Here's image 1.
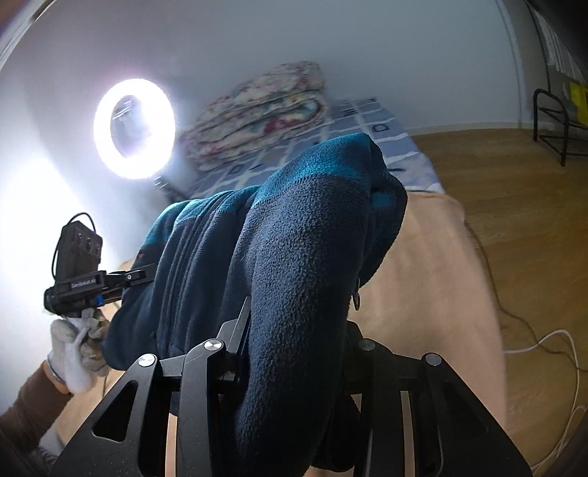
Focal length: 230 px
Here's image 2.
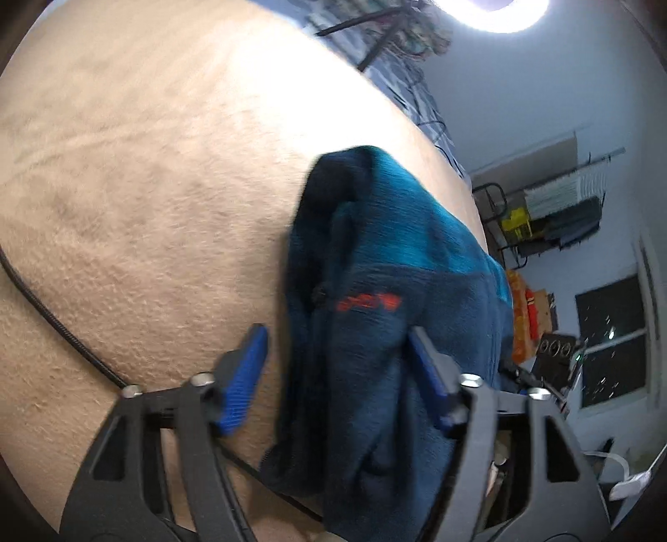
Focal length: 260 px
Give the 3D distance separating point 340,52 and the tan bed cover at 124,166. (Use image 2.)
I'd say 461 mm.

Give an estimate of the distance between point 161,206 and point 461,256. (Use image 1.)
I get 1008 mm.

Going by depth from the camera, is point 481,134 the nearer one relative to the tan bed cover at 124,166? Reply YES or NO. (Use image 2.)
NO

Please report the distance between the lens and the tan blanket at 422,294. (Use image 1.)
232 mm or so.

